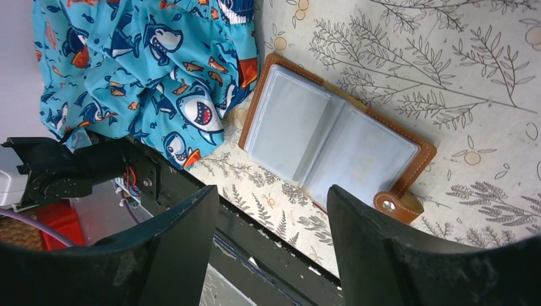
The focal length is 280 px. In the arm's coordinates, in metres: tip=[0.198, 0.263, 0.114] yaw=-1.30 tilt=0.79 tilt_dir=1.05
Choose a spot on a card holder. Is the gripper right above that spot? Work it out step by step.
Card holder: at (320, 139)
Where the gripper would land: (343, 145)
Error right in the image ≈ -0.020 m
Error up in the image ≈ 0.001 m
Image right, in the arm's axes = (cos(yaw), sin(yaw)) = (cos(-1.30), sin(-1.30)) = (0.267, -0.964)
Image up, in the arm's axes = (-sin(yaw), cos(yaw)) = (0.964, 0.267)
Move = error right × image right + error up × image up = -0.020 × (0.267, -0.964) + 0.001 × (0.964, 0.267) = (-0.004, 0.020) m
Target = tip + move = (0.198, 0.263) + (-0.004, 0.020) = (0.194, 0.283) m
Distance to move = √((-0.004)² + 0.020²) = 0.02040 m
Lined up (within 0.02 m)? 0.02040 ≥ 0.02, so no
